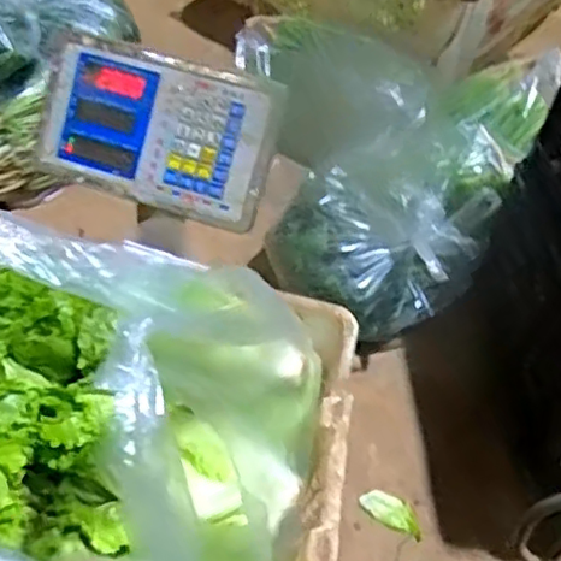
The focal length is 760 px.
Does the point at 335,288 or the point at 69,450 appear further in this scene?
the point at 335,288

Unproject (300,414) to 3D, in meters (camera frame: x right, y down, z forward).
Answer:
(0.016, 0.118, 0.687)

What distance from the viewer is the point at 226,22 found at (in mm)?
1551

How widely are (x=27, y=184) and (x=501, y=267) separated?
665mm

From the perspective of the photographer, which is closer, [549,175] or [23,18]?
[549,175]

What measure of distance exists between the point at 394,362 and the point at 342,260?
15.7 cm

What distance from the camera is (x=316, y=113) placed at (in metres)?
1.28

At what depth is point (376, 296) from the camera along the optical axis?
3.144ft

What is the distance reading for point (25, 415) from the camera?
0.63 meters

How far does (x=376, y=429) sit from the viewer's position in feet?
3.06

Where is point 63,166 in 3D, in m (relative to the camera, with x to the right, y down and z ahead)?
(-0.223, -0.117, 0.751)

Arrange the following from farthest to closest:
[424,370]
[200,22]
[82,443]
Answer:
[200,22]
[424,370]
[82,443]

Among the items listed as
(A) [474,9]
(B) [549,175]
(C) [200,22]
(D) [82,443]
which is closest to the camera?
(D) [82,443]

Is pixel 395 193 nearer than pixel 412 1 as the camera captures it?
Yes

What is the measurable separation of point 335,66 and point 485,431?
2.262 ft

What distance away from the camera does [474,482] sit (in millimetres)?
877

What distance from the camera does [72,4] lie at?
112.2 centimetres

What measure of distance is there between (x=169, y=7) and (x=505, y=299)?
3.753 feet

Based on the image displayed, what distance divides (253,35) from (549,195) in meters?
0.61

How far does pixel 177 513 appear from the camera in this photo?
432 mm

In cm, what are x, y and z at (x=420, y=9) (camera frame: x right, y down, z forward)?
(22.0, -42.9, 119.7)

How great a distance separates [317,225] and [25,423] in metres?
0.45

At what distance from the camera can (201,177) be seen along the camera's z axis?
0.73 m
